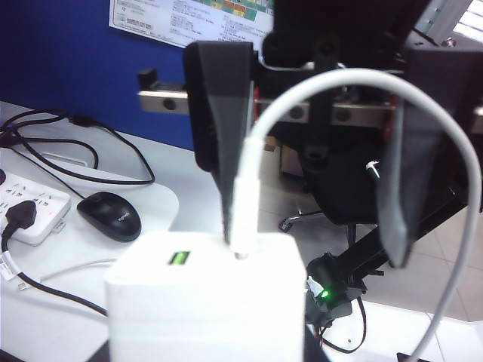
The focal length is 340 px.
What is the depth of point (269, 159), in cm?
210.6
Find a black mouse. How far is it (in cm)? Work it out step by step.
Pixel: (110, 215)
Edge pixels: (99, 230), (125, 200)
Size in pixels = √((125 − 99)² + (230 − 200)²) = 40 px
Real size ≈ 6.0 cm
Distance = focal length × real size / size in pixels = 340 × 6.0 / 40 = 51.0 cm
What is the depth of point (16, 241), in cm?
49.5
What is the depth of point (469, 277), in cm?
184.8
